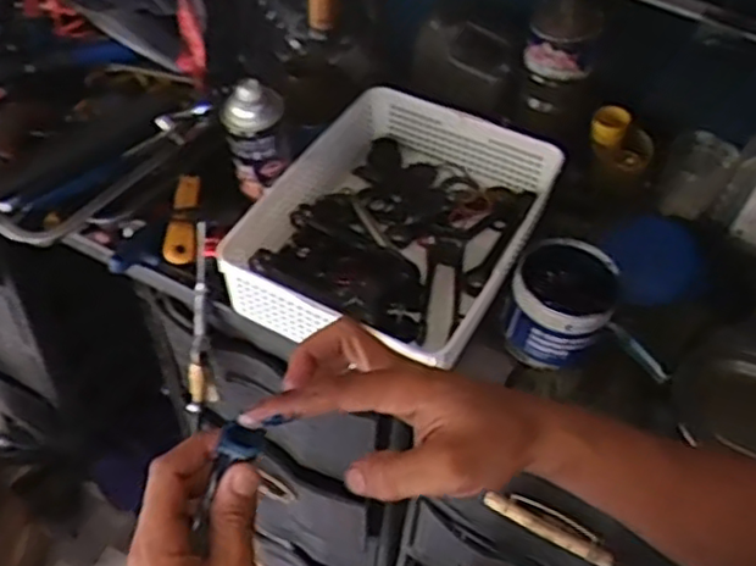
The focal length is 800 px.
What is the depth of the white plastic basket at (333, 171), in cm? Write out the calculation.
Edge pixels: (414, 96), (297, 343)
Physical size ≈ 28.9 cm
Size in the image = sqrt((414 - 297)^2 + (343 - 96)^2) = 273 px
Depth = focal length * physical size / size in the image = 800 * 28.9 / 273 = 84.7 cm
